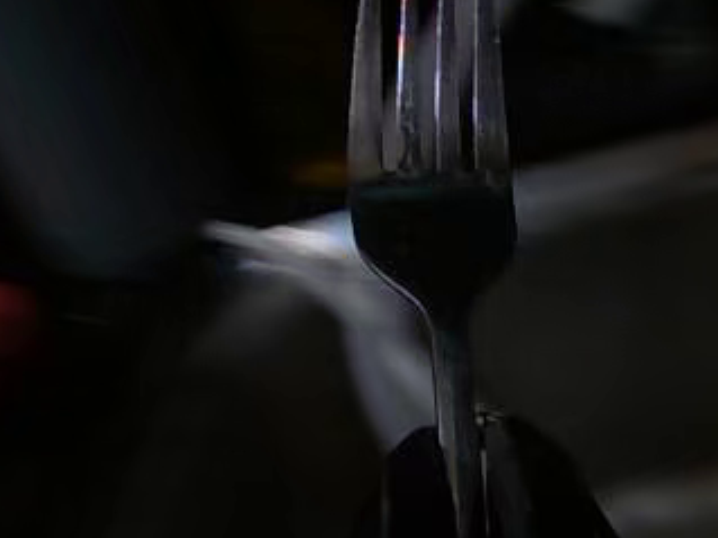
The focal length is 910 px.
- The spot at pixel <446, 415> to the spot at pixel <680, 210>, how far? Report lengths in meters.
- 0.338 metres
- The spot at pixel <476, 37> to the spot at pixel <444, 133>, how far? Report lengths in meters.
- 0.019 metres
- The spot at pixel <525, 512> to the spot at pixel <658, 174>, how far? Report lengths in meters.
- 0.360 metres
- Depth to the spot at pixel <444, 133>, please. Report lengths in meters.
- 0.128 metres
